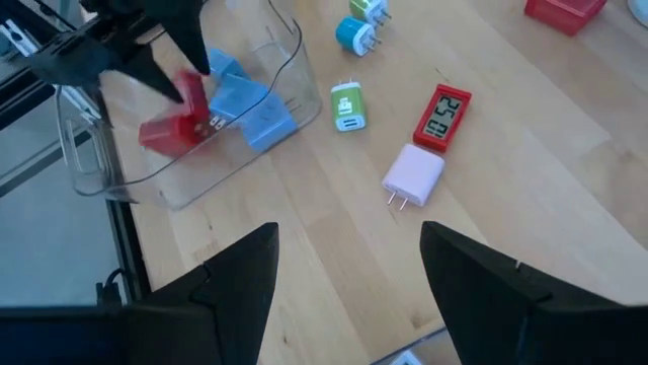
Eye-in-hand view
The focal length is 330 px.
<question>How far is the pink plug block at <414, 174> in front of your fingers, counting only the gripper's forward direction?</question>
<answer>18.7 cm</answer>
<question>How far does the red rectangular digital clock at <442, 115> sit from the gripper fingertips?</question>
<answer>25.5 cm</answer>
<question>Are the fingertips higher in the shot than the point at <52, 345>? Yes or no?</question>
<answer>Yes</answer>
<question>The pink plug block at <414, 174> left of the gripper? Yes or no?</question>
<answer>No</answer>
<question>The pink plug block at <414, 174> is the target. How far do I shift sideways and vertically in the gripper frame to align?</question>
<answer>Right by 7.3 cm and down by 4.4 cm</answer>
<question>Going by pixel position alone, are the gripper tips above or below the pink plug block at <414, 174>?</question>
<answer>Below</answer>
